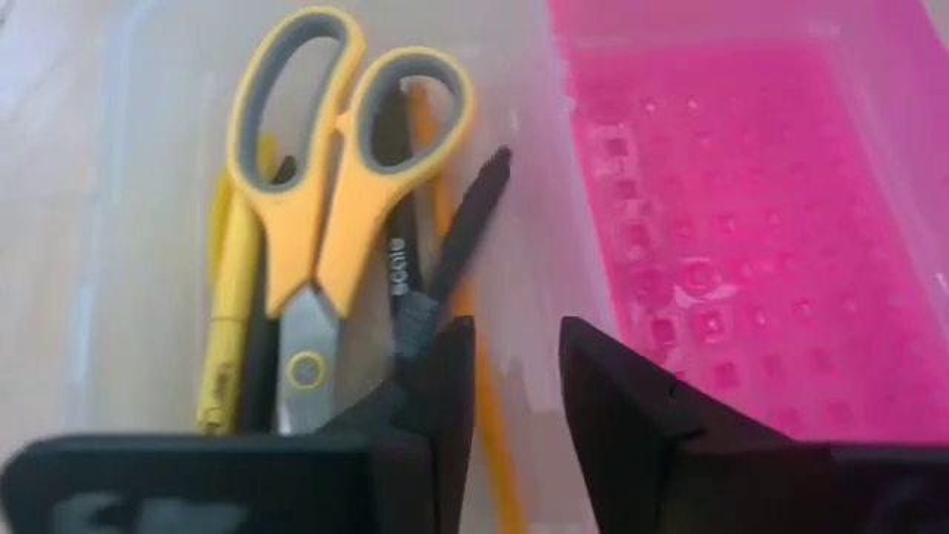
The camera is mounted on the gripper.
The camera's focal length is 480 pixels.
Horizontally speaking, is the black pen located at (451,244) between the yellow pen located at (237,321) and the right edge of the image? yes
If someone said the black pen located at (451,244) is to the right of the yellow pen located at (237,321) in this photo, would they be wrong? no
